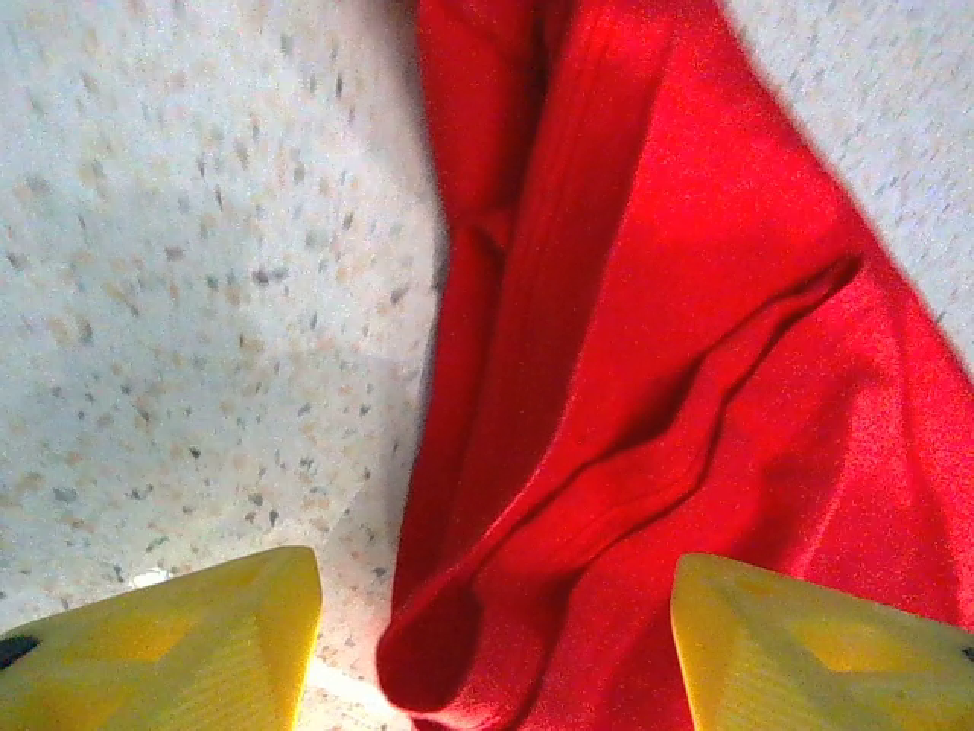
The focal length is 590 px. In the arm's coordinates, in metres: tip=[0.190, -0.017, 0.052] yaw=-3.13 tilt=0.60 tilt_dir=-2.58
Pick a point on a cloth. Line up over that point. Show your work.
Cloth: at (691, 361)
Spot straight below the gripper: (395, 489)
Offset right in the picture ≈ 0.082 m
Offset up in the picture ≈ 0.023 m
Picture right, in the arm's axes = (cos(yaw), sin(yaw)) = (cos(-3.13), sin(-3.13)) = (-1.000, -0.012)
Picture up, in the arm's axes = (-sin(yaw), cos(yaw)) = (0.012, -1.000)
Move = offset right × picture right + offset up × picture up = 0.082 × (-1.000, -0.012) + 0.023 × (0.012, -1.000) = (-0.082, -0.024) m
New position = tip + move = (0.190, -0.017) + (-0.082, -0.024) = (0.108, -0.041) m
Length of the move = √((-0.082)² + (-0.024)²) = 0.085 m
Lined up to begin with (within 0.02 m)? 0.085 ≥ 0.02, so no
